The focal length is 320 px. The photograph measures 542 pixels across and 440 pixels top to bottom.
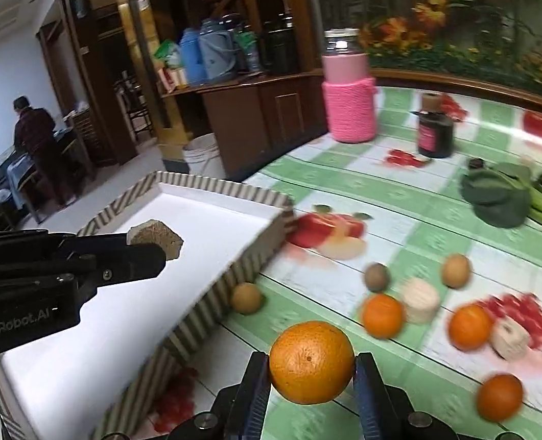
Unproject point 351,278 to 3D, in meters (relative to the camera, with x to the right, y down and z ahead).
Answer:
(0.066, 0.048, 0.249)

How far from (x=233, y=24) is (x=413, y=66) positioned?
0.99 metres

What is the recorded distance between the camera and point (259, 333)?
22.4 centimetres

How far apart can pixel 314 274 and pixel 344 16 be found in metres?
1.36

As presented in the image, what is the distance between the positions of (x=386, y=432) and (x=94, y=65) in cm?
401.0

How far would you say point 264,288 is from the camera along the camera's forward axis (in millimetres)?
262

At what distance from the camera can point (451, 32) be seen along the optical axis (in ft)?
3.03

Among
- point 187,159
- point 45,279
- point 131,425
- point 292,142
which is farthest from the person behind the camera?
point 187,159

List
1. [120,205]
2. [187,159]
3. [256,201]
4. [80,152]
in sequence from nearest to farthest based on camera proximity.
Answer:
[256,201] < [120,205] < [187,159] < [80,152]

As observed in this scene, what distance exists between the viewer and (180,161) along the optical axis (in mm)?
2282

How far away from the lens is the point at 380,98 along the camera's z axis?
22.53 inches

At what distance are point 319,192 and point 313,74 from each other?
45.65 inches

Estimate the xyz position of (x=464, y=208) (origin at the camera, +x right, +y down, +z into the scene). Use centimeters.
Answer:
(20.6, -2.1, 29.6)

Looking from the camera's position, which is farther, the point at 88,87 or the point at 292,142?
the point at 88,87

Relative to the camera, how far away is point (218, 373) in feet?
0.66

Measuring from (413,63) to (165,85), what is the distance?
1462 millimetres

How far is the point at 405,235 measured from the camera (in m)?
0.28

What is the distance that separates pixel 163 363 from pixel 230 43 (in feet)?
5.20

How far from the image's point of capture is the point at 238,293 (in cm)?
23.8

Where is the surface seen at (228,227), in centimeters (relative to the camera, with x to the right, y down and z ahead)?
(-4.5, 0.8, 33.4)

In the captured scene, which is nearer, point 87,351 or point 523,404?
point 523,404

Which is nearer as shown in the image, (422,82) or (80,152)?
(422,82)

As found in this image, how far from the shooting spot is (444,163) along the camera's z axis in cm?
38.7
